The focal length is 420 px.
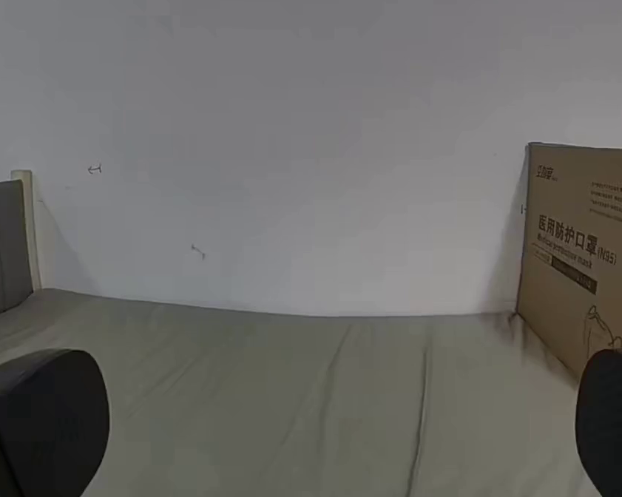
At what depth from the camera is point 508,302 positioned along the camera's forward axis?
3.799ft

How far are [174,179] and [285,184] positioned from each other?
0.317 m

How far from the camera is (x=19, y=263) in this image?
1126 mm

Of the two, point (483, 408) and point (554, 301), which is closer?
point (483, 408)

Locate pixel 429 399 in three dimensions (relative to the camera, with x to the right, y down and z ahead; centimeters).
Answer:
(22.1, 29.9, 77.3)

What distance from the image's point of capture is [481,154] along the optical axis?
1057 millimetres

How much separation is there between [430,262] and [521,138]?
1.417 feet

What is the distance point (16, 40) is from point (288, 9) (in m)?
0.939

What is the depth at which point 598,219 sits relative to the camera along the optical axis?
28.23 inches

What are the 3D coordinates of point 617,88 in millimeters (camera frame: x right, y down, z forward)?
(912, -430, 953)

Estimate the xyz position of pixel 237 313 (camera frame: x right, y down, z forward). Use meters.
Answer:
(-0.208, 0.186, 1.178)

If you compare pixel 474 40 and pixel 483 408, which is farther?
pixel 474 40

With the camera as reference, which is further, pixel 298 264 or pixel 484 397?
pixel 298 264

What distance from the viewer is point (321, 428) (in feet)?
2.285

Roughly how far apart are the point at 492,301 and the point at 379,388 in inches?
20.96

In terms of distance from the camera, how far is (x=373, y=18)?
981 millimetres

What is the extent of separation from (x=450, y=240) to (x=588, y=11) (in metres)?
0.804

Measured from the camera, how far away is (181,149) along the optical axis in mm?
1110

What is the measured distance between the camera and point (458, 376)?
0.841 meters

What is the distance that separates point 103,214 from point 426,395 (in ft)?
3.297

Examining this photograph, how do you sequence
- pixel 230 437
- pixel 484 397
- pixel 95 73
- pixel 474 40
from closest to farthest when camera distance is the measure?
pixel 230 437, pixel 484 397, pixel 474 40, pixel 95 73

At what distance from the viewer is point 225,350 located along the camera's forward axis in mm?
968

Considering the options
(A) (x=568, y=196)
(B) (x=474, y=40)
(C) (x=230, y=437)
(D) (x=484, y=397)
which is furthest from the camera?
(B) (x=474, y=40)
